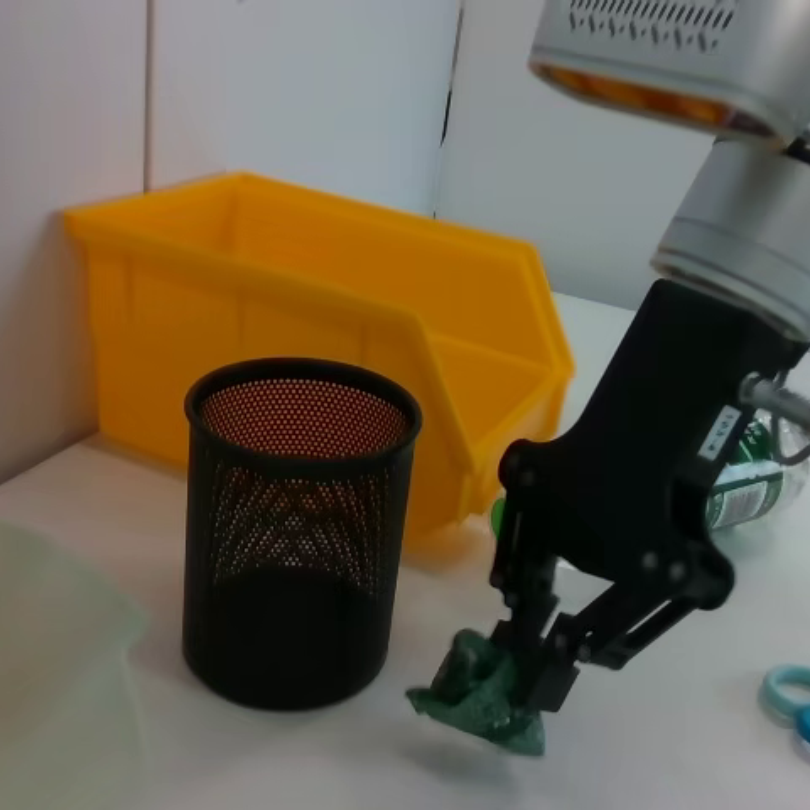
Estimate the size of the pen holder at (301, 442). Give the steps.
Real span: about 12.9 cm
Edge pixels: (301, 709), (304, 360)
Span in pixels = sqrt((304 - 301)^2 + (709 - 360)^2) = 349 px
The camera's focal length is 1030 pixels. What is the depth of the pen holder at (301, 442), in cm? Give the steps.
Distance from the camera = focal length * real span / span in pixels = 1030 * 12.9 / 349 = 38.1 cm
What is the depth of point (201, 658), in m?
0.374
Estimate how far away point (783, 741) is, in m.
0.391
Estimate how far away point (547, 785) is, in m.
0.354
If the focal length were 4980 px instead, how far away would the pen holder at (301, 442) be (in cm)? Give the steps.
Distance from the camera = focal length * real span / span in pixels = 4980 * 12.9 / 349 = 184.1 cm
